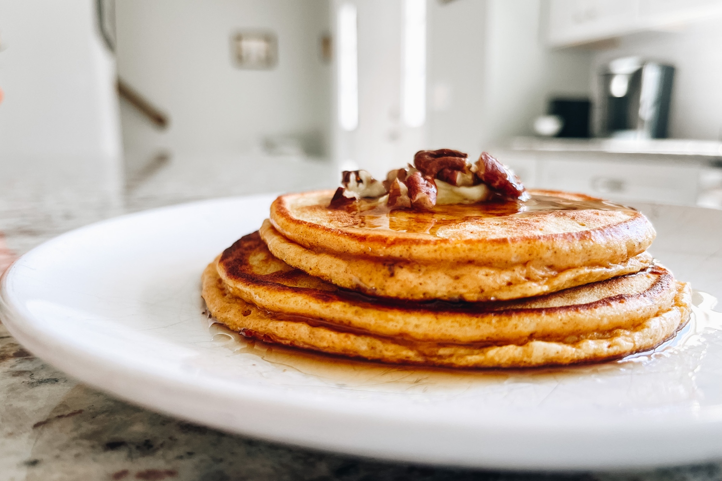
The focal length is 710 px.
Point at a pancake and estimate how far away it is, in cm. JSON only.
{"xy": [440, 323], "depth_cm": 15.8}
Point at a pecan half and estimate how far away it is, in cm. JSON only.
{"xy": [499, 177], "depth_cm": 20.8}
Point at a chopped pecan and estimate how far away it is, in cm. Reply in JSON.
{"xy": [439, 161], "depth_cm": 21.6}
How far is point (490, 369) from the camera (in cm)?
15.4
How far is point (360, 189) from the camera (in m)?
0.212
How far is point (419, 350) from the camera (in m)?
0.158
